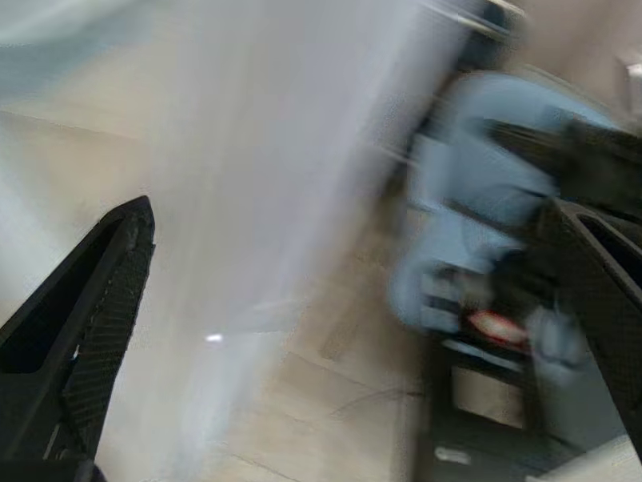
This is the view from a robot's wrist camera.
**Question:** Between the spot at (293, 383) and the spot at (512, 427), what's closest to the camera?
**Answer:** It's the spot at (512, 427).

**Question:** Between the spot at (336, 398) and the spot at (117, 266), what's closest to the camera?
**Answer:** It's the spot at (117, 266).

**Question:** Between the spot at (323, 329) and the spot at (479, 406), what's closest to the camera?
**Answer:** It's the spot at (479, 406).

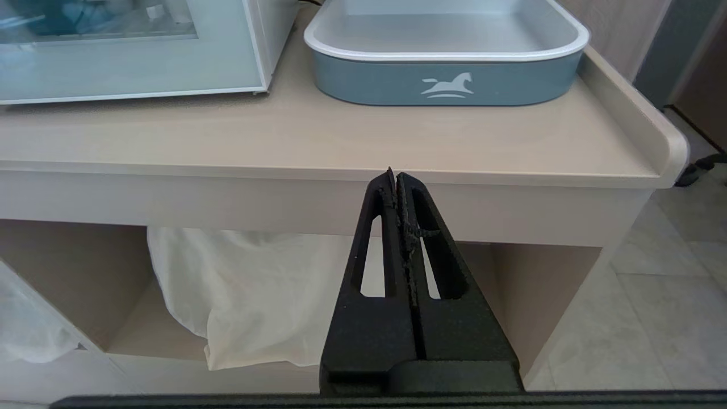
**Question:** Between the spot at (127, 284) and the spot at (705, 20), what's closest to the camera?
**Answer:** It's the spot at (127, 284).

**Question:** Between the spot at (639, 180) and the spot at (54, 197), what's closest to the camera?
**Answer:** It's the spot at (639, 180).

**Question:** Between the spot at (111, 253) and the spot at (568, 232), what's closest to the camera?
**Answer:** It's the spot at (568, 232).

